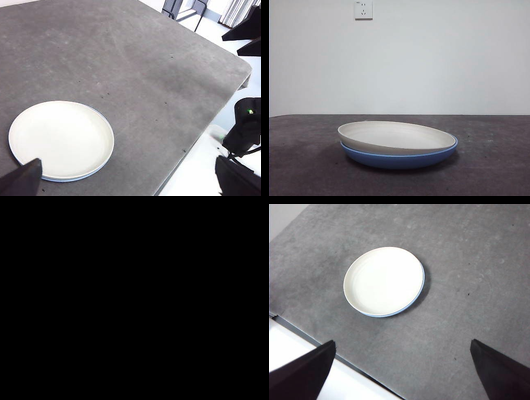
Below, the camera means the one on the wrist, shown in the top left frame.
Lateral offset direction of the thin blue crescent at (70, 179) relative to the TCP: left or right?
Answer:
left
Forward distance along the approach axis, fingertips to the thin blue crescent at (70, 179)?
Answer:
0.262 m
